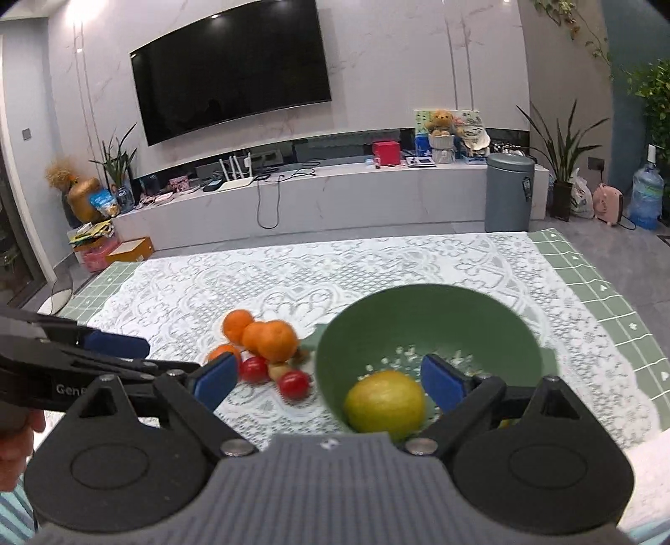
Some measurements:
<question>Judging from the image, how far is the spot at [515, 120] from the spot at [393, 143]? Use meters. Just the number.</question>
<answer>0.80</answer>
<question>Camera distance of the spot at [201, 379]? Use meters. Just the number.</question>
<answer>0.10</answer>
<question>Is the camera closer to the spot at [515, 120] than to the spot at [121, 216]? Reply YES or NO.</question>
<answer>YES.</answer>
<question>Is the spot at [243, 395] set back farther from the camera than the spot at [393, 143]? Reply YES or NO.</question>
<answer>NO.</answer>
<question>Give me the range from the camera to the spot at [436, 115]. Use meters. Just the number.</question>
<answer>1.48</answer>
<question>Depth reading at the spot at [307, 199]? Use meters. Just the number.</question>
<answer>1.61</answer>
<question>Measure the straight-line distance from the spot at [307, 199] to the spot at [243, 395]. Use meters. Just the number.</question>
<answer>1.40</answer>
